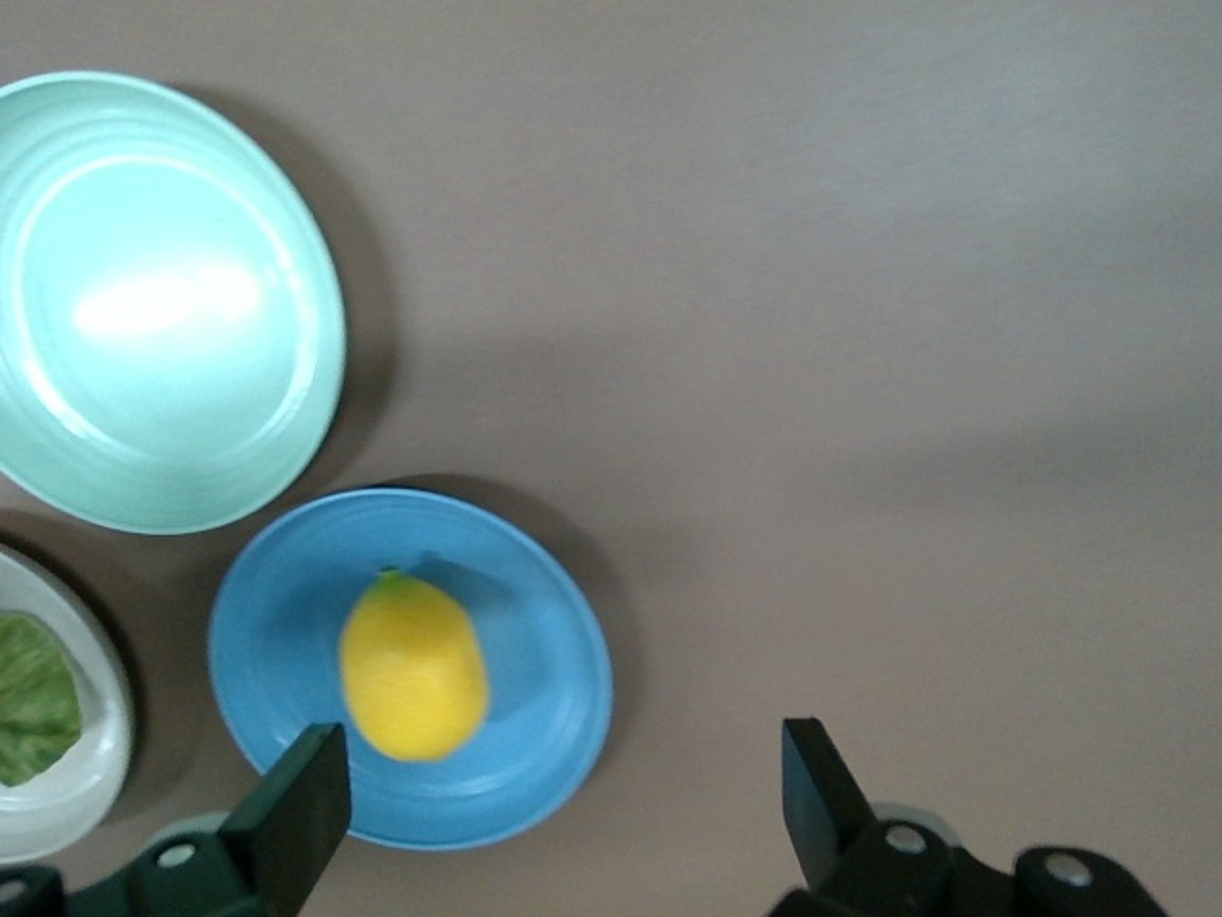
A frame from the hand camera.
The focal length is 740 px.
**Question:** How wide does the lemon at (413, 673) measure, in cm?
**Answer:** 6.0 centimeters

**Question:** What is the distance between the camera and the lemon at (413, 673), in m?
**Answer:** 0.322 meters

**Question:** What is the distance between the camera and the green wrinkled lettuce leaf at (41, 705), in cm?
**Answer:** 36.7 centimeters

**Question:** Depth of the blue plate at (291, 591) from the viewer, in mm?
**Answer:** 366 millimeters

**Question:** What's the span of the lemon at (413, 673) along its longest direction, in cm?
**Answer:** 9.0 centimeters

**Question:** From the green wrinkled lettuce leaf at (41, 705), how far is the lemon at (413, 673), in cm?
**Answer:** 20.7 centimeters

